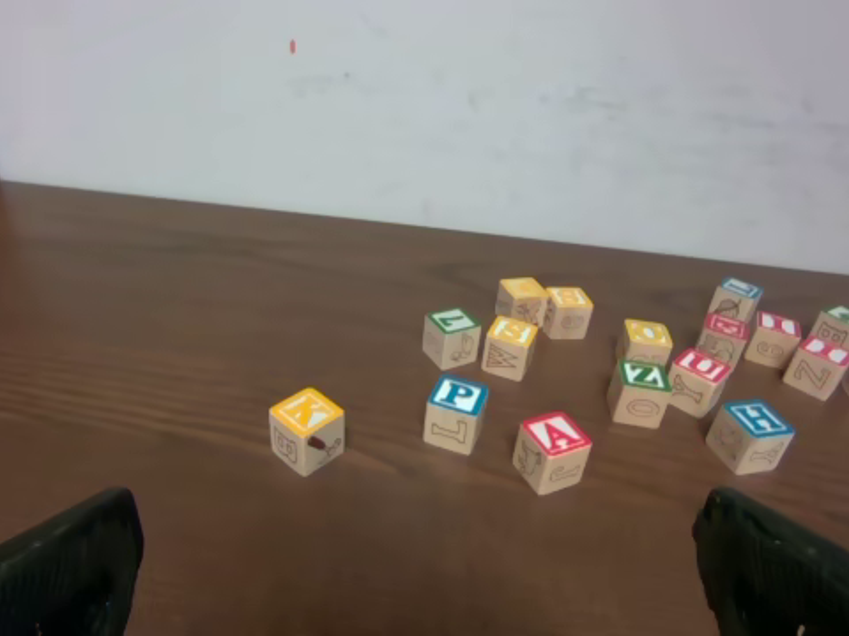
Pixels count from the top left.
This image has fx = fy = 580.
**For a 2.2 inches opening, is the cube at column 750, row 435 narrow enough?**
Yes.

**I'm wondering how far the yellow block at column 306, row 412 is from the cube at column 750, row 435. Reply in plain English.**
The segment joining the cube at column 750, row 435 and the yellow block at column 306, row 412 has a length of 10 inches.

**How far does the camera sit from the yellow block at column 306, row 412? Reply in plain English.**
Looking through the camera, the yellow block at column 306, row 412 is about 12 inches away.

